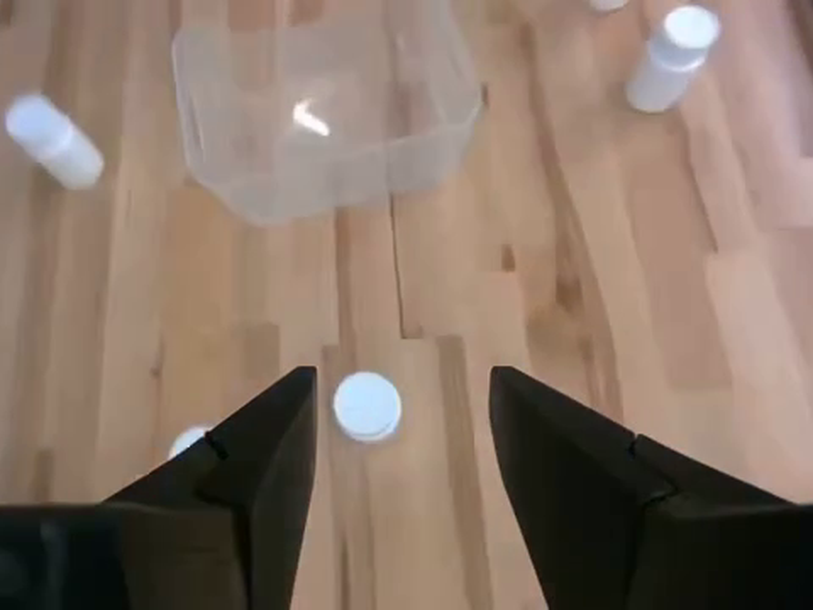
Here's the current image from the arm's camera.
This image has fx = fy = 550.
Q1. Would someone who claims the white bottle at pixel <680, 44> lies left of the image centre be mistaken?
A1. yes

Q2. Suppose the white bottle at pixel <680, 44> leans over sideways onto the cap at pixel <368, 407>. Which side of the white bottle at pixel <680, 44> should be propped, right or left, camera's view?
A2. left

